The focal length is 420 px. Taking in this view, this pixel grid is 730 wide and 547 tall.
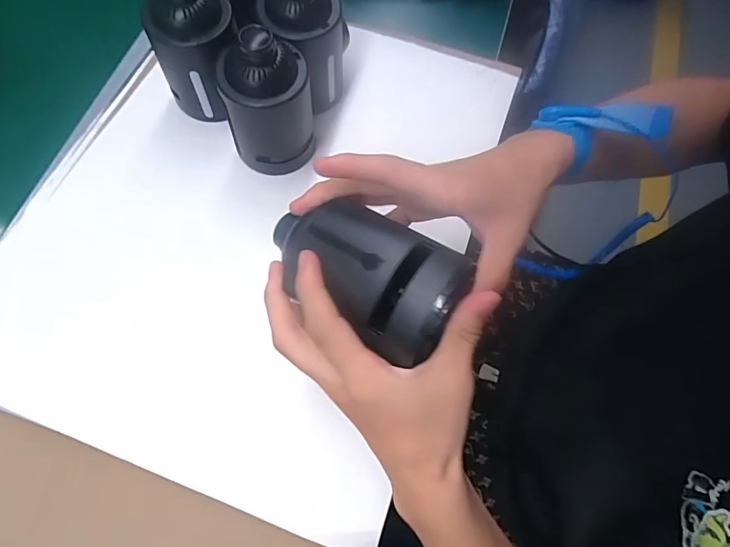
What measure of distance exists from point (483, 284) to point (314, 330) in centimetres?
10.2

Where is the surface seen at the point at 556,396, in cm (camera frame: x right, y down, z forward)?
(16.7, 10.8, 36.3)

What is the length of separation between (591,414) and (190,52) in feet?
1.462

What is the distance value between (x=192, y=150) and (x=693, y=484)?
0.495 m

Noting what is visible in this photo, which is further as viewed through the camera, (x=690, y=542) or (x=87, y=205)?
(x=87, y=205)

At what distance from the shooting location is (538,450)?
1.189 ft

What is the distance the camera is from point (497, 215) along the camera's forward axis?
245 mm

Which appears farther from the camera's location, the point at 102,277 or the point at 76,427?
the point at 102,277

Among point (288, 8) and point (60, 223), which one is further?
point (60, 223)

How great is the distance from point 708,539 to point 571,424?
11.9 centimetres

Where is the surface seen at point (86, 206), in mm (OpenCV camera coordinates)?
(-270, -65, 404)

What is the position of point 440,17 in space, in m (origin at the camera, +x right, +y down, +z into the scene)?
(0.099, -0.333, 0.541)

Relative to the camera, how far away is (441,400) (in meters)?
0.221

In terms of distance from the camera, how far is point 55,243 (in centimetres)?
38.2

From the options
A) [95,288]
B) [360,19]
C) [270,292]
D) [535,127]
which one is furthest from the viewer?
[360,19]

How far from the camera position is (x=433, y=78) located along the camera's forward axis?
0.473 metres

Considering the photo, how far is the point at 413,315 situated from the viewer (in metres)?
0.208

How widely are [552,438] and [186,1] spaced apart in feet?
1.537

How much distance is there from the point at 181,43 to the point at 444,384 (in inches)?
13.27

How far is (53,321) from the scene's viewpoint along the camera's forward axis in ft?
1.157

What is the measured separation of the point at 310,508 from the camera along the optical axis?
0.318 meters

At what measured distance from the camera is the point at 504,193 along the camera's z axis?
24.7cm

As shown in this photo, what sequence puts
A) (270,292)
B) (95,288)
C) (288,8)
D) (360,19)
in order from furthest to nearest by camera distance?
(360,19), (95,288), (288,8), (270,292)
